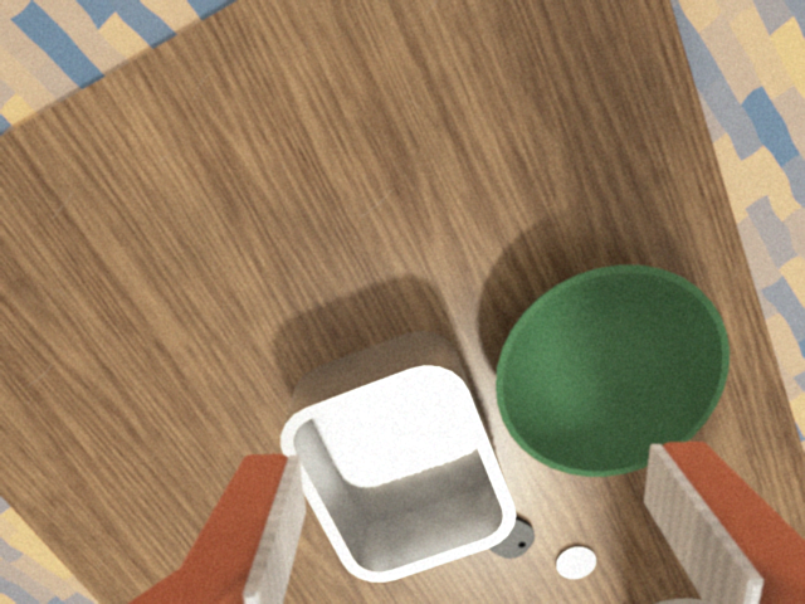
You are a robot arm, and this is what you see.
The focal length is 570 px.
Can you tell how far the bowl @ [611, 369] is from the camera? 255 mm
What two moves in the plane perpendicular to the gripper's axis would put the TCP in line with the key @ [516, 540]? 43 mm right; 141 mm down
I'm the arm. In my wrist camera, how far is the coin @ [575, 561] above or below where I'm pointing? 158 mm down
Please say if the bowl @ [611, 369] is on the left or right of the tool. right
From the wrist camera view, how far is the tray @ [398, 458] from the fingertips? 170 mm
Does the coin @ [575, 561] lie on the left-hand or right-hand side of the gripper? right
